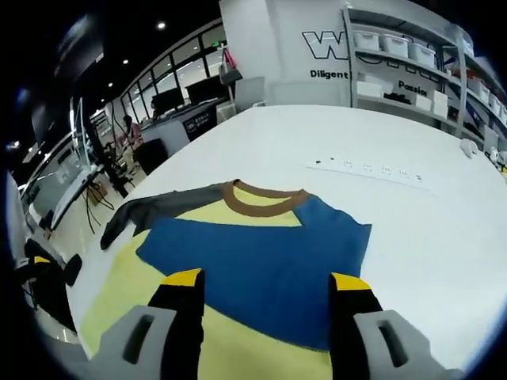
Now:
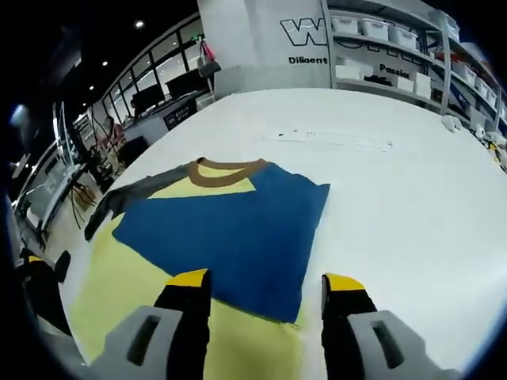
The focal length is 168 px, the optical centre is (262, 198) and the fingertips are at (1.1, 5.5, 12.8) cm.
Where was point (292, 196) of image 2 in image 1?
[337, 235]
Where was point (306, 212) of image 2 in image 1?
[350, 253]
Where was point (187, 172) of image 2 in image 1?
[221, 193]
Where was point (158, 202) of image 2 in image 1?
[189, 224]
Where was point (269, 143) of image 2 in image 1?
[306, 171]
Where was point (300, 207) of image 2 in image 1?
[345, 247]
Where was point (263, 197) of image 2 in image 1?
[308, 233]
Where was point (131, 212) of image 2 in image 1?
[158, 230]
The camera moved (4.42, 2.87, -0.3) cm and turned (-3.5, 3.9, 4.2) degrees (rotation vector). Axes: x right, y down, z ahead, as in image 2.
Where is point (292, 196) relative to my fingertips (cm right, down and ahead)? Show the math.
Match in image 1: (337, 235)
Lens distortion: too large to triangulate
Depth by eye ≈ 19.2 cm
Right of the camera = (x - centre x) × depth / focal length = (292 - 262) × 19.2 / 168 = 3.4 cm
Down from the camera = (y - centre y) × depth / focal length = (196 - 198) × 19.2 / 168 = -0.2 cm
Offset = (right, down, depth) - fingertips = (3.4, -0.2, 19.2) - (1.1, 5.5, 12.8) = (2.3, -5.7, 6.4) cm
Would closing now pinch that exact spot? no
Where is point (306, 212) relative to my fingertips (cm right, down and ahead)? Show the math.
Match in image 1: (350, 253)
Lens distortion: too large to triangulate
Depth by eye ≈ 17.3 cm
Right of the camera ≈ 4.7 cm
Down from the camera ≈ 1.5 cm
Offset = (right, down, depth) - fingertips = (4.7, 1.5, 17.3) - (1.1, 5.5, 12.8) = (3.6, -4.0, 4.5) cm
Would closing now pinch that exact spot? no
